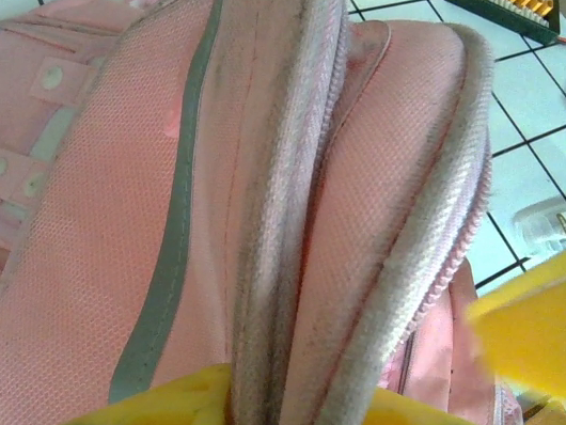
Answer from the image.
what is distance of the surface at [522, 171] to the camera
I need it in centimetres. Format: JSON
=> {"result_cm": 43.7}
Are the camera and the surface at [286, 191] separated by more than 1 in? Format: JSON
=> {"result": true}
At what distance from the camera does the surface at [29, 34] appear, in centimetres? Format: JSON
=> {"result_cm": 28.8}
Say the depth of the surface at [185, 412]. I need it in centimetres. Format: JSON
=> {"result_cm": 6.5}
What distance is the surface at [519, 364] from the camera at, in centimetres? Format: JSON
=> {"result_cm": 10.2}
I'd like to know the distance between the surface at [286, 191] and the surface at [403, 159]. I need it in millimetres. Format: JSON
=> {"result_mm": 18}
